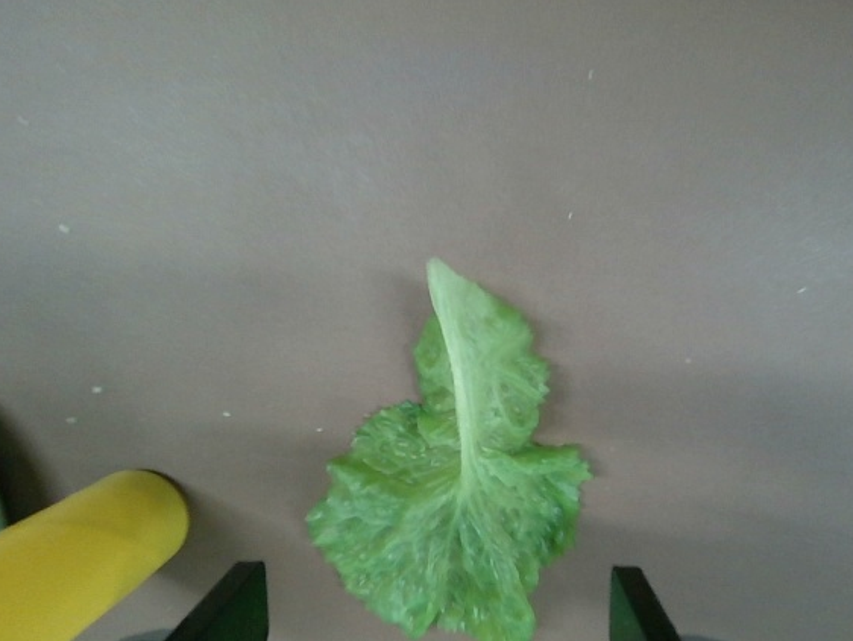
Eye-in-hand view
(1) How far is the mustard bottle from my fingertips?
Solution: 14 centimetres
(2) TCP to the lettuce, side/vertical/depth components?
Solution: Right: 0 centimetres, then up: 0 centimetres, then forward: 9 centimetres
